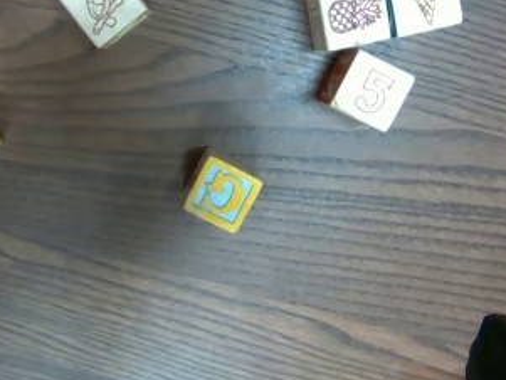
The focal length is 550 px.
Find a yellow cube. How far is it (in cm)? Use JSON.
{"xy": [226, 187], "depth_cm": 26.5}
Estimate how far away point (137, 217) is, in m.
0.30
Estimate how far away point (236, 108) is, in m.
0.29
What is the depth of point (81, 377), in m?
0.32
